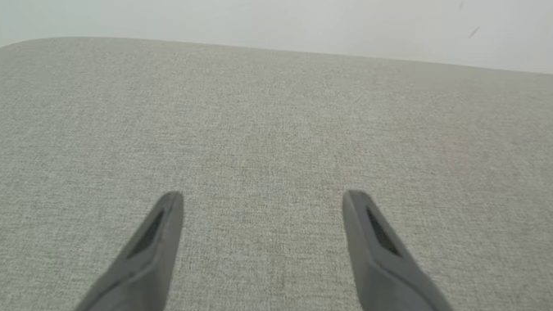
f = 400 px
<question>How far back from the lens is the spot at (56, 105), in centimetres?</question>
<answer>Somewhere near 28.4 centimetres.</answer>
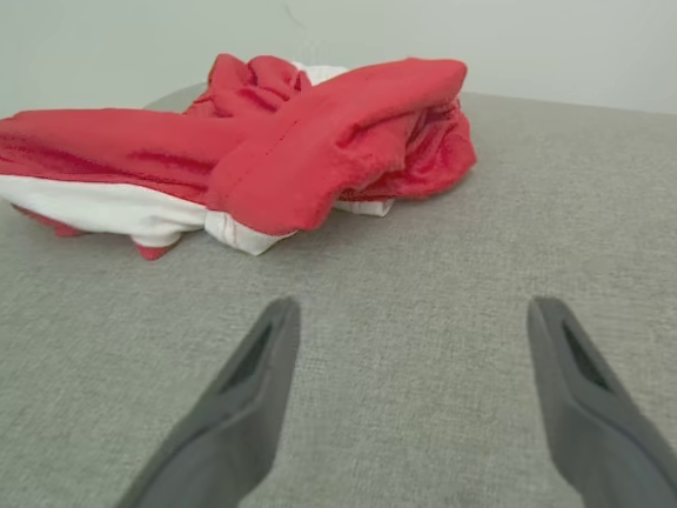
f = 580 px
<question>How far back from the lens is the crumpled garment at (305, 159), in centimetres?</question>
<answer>Somewhere near 23.3 centimetres.</answer>
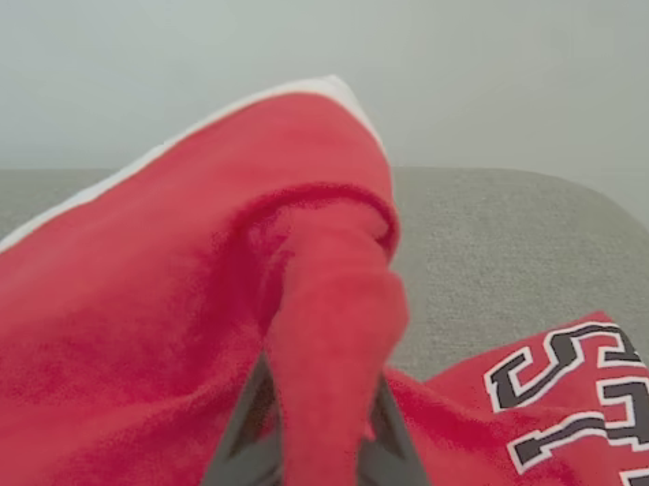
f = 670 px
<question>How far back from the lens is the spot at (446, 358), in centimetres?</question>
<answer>Somewhere near 26.6 centimetres.</answer>
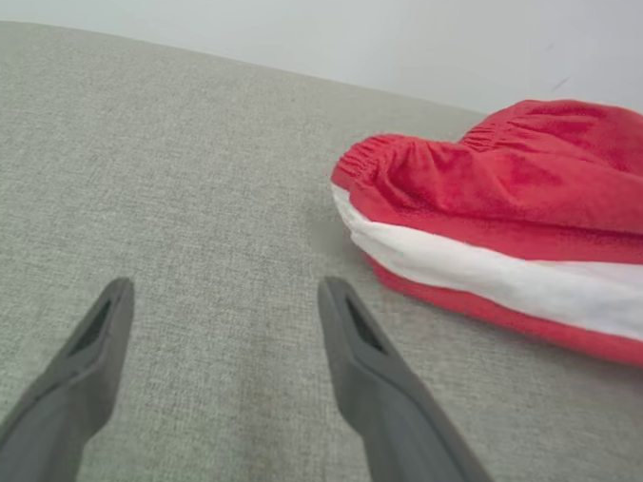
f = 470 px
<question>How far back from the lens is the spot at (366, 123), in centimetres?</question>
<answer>Somewhere near 29.5 centimetres.</answer>
